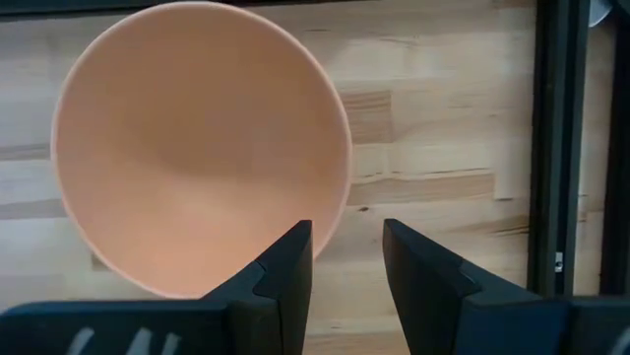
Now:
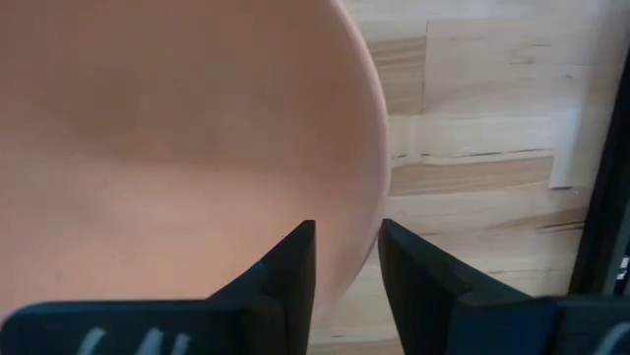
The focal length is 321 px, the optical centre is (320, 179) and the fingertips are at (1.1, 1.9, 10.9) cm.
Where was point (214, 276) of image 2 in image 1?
[230, 264]
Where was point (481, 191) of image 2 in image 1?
[441, 201]
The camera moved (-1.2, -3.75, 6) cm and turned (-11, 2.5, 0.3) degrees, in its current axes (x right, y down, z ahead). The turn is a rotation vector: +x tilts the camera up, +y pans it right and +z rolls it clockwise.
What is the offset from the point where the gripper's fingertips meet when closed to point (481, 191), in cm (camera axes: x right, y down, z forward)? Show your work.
In image 1: (441, 201)
Lens distortion: small
Corrected for the turn = (441, 201) rotated by (11, -2.5, -0.3) degrees = (426, 139)
Shift in x = 426 - 481 = -55 px
Pixels from centre = 426 - 320 = 106 px
Depth = (focal length * move right - pixels from centre * move ahead) / shift = (321 * (-1.2) - 106 * 6) / (-55) = (-385.2 - 636) / (-55) = -1021.2 / (-55) = 18.6 cm
Right of the camera = (x - centre x) * depth / focal length = (481 - 320) * 18.6 / 321 = 9.3 cm
Down from the camera = (y - centre y) * depth / focal length = (191 - 179) * 18.6 / 321 = 0.7 cm
From the fingertips = (right, down, depth) - fingertips = (9.3, 0.7, 18.6) - (1.1, 1.9, 10.9) = (8.2, -1.2, 7.7) cm
Would closing now pinch that exact spot? no
